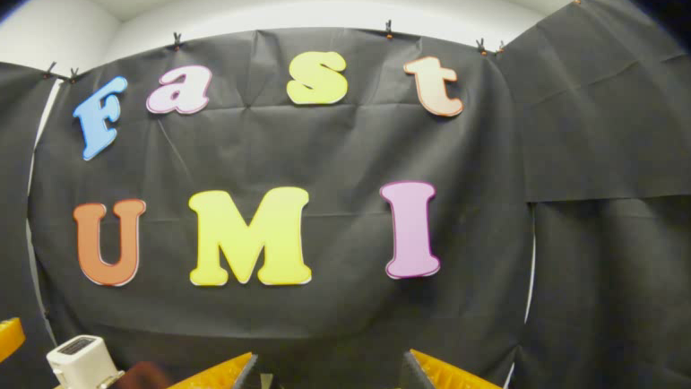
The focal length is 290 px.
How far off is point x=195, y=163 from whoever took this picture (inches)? 30.5
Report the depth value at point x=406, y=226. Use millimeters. 816
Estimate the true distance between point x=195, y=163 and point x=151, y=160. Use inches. 6.1
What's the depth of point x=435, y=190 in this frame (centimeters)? 84.4
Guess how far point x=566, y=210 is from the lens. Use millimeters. 696
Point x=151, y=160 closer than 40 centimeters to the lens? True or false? false
